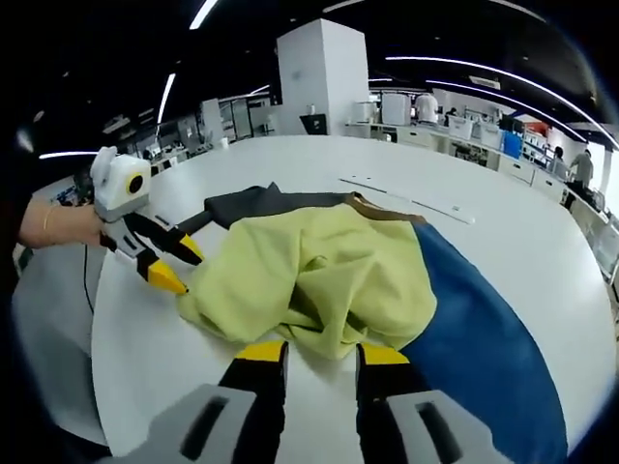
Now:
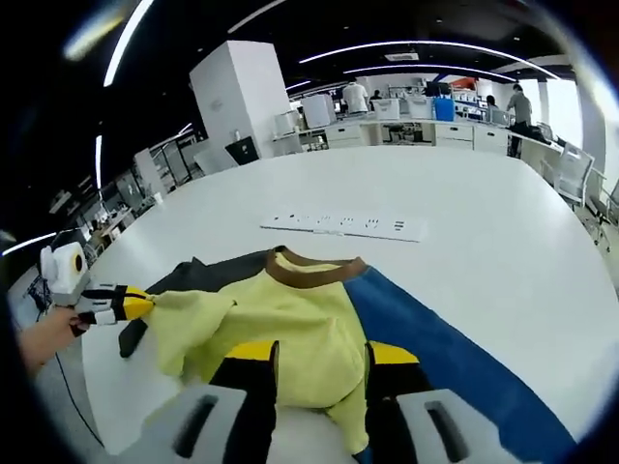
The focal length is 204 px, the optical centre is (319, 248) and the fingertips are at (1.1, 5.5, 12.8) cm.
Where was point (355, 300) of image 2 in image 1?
[418, 236]
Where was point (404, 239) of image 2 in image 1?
[458, 218]
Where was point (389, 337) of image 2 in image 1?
[441, 268]
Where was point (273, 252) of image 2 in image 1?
[351, 194]
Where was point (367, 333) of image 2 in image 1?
[424, 260]
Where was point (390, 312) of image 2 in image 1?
[444, 252]
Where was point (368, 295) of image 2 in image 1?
[429, 237]
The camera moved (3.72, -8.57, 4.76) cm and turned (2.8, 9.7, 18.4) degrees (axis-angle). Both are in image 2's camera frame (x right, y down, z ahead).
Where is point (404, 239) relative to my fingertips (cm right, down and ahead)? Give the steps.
Same point in image 1: (458, 218)
Lens distortion: too large to triangulate
Depth by eye ≈ 27.1 cm
Right of the camera ≈ 12.1 cm
Down from the camera ≈ -1.3 cm
Offset = (right, down, depth) − fingertips = (12.1, -1.3, 27.1) − (1.1, 5.5, 12.8) = (11.0, -6.8, 14.3) cm
Would the fingertips close on that exact spot? no
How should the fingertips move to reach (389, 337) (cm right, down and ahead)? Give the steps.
Same point in image 1: (441, 268)
Lens distortion: too large to triangulate
Depth by eye ≈ 16.5 cm
Right of the camera ≈ 6.3 cm
Down from the camera ≈ 8.1 cm
Offset = (right, down, depth) − fingertips = (6.3, 8.1, 16.5) − (1.1, 5.5, 12.8) = (5.2, 2.6, 3.7) cm
Would the fingertips close on that exact spot? no
